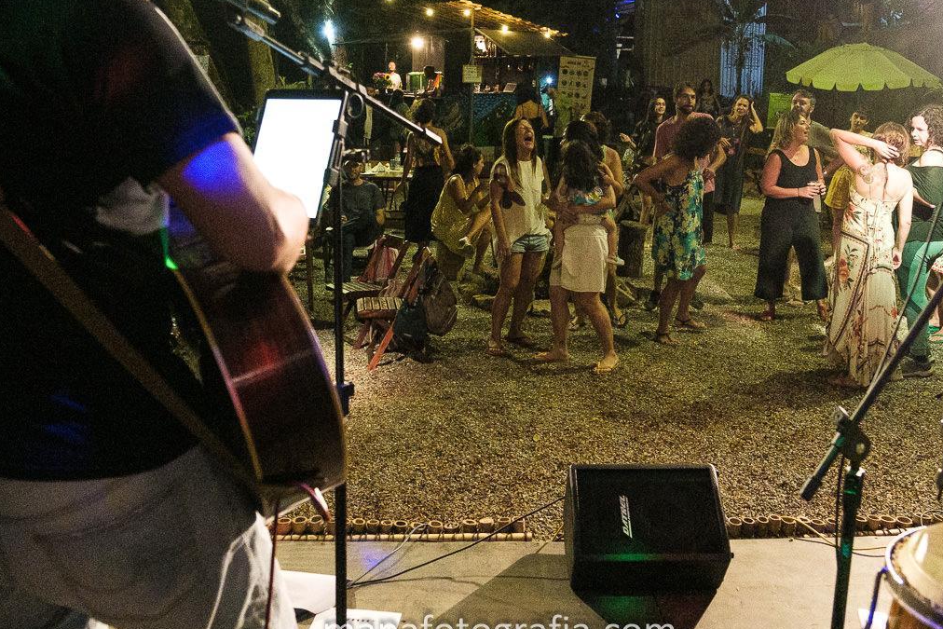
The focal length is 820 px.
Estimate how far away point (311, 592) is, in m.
3.22
